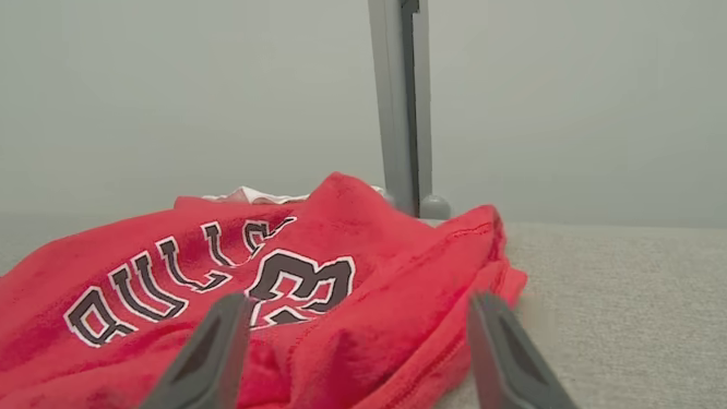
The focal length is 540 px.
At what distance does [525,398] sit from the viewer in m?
0.08

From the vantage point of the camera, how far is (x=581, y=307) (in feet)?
0.92

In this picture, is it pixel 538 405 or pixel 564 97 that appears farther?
pixel 564 97

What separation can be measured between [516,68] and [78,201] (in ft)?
2.32

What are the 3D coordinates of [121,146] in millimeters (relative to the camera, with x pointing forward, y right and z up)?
(810, -363, 86)

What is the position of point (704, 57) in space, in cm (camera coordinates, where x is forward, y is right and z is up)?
(57.5, 35.1, 15.0)

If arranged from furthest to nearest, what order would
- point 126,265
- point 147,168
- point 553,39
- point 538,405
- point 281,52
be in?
point 147,168 → point 281,52 → point 553,39 → point 126,265 → point 538,405

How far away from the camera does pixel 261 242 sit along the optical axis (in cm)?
36.5

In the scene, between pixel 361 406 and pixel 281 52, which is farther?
pixel 281 52

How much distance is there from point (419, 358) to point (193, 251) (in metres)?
0.19

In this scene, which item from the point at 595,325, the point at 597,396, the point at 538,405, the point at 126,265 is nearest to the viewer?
the point at 538,405

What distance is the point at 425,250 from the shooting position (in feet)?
0.89

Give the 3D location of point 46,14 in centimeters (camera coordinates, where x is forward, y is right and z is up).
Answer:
(74.1, -43.0, 25.6)

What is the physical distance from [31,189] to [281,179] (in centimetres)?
45.7

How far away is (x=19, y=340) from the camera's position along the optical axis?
0.26 m

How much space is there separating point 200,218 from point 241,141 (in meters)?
0.42

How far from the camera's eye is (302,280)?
0.31 m

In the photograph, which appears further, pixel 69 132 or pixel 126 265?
pixel 69 132

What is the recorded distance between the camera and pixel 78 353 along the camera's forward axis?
26.6cm

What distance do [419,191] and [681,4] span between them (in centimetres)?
34.7

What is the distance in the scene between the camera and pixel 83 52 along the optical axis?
754 millimetres

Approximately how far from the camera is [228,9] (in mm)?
681

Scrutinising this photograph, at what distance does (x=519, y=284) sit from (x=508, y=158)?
0.43 meters
